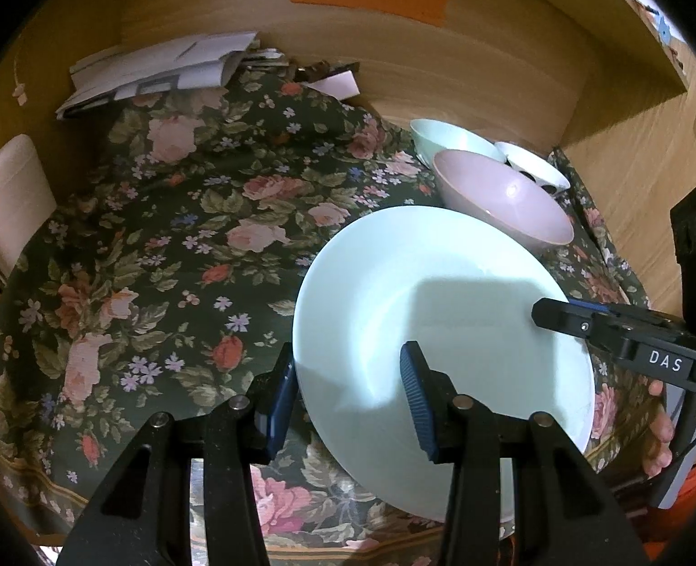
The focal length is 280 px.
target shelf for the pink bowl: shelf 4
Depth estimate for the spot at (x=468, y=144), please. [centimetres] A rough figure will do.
36
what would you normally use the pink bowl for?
a bowl like that is normally used for holding or serving food.
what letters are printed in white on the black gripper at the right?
the white letters on it read "DAS".
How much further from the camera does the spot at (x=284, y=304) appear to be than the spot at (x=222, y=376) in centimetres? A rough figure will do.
4
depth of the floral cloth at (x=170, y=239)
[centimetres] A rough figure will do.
19
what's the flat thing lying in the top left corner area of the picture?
it's a messy stack of papers.
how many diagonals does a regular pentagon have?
five diagonals
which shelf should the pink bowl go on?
shelf 4
